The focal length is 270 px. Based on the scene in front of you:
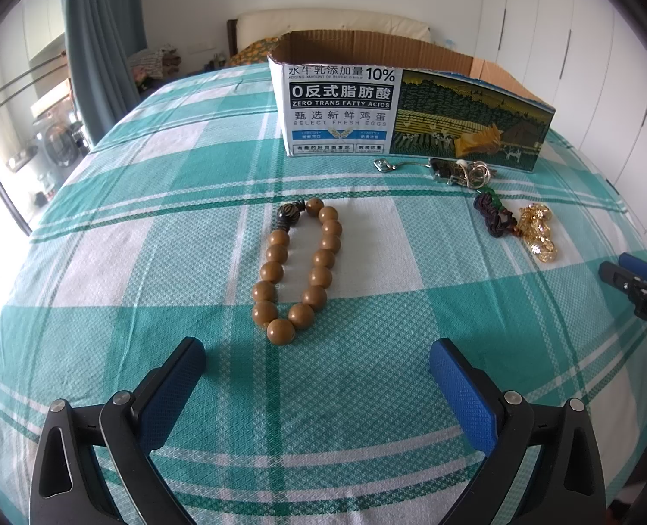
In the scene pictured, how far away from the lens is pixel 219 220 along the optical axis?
161 mm

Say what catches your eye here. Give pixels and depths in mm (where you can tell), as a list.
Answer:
- brown wooden bead bracelet (300, 270)
- open cardboard box (405, 110): 178 mm

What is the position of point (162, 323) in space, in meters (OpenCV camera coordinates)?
(-0.082, 0.031, 0.116)

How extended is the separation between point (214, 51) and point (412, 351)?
8.688 ft

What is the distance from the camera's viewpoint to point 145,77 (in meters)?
1.301

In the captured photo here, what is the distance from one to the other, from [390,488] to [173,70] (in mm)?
2626

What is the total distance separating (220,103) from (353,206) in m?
0.291

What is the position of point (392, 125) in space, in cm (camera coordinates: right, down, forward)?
(5.6, -11.1, 19.0)

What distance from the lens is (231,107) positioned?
29.7 cm

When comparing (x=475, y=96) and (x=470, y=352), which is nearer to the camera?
(x=470, y=352)

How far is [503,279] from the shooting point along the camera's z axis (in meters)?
0.137

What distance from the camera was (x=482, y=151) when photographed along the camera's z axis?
0.208m

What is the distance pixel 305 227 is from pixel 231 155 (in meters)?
0.117

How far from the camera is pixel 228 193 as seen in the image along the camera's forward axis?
0.180 meters

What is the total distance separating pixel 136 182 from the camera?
0.641 feet

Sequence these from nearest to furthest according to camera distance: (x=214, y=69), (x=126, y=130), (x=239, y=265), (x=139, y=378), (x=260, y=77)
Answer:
(x=139, y=378) → (x=239, y=265) → (x=126, y=130) → (x=260, y=77) → (x=214, y=69)

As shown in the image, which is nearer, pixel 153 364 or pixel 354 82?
pixel 153 364

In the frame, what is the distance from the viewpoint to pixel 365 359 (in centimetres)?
11.0
